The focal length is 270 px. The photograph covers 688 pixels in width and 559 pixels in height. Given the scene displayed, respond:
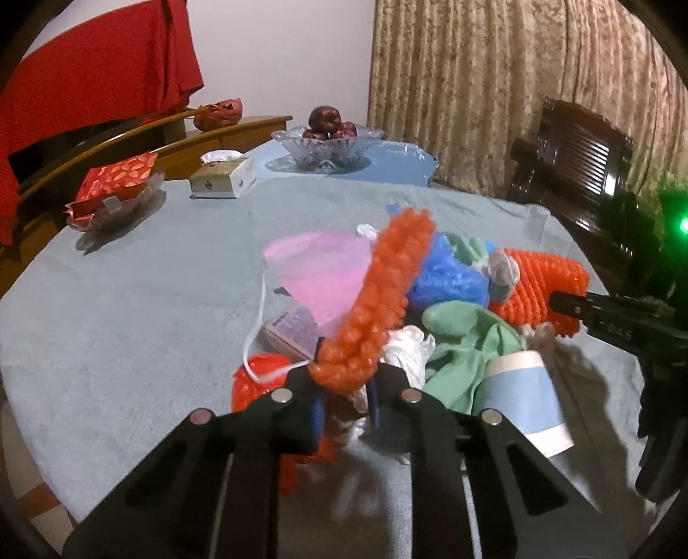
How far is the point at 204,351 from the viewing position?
0.201 metres

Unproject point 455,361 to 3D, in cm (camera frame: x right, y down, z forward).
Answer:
(7.4, 5.4, 16.4)

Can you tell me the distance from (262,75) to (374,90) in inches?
46.28

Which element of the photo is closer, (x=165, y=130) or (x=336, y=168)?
(x=336, y=168)

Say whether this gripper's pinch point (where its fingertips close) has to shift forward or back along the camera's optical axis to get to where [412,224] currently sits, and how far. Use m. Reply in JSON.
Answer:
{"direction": "back", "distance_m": 0.035}

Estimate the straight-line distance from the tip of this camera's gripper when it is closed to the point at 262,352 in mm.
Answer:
104

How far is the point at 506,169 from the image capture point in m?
1.662

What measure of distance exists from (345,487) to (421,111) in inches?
95.57

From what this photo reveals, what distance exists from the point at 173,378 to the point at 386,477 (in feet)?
0.594

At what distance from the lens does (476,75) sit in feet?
4.539

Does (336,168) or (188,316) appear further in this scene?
(336,168)

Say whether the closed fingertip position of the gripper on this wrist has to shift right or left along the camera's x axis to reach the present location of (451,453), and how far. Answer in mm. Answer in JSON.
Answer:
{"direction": "right", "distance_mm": 27}

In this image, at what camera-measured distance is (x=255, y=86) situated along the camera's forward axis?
1304 millimetres

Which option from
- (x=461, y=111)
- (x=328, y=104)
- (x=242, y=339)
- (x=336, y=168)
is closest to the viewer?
(x=242, y=339)

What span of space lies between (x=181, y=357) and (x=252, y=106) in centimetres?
176.8

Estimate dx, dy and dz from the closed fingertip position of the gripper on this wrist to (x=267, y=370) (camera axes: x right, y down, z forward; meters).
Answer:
(-0.047, 0.017, 0.017)

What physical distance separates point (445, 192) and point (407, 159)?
0.345 meters

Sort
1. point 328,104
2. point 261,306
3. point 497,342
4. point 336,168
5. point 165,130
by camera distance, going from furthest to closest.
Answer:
point 328,104 > point 165,130 > point 336,168 > point 261,306 > point 497,342

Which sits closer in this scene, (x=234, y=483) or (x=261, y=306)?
(x=234, y=483)

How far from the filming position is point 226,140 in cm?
103.5

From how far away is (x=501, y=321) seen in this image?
0.175 m

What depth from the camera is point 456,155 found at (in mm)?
1890

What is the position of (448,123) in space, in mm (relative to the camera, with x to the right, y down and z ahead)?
(843, -1313, 1774)

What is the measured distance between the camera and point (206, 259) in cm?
30.4

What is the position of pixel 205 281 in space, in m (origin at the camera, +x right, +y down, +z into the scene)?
(-0.160, -0.002, 0.272)

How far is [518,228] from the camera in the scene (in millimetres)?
370

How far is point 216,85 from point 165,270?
1514mm
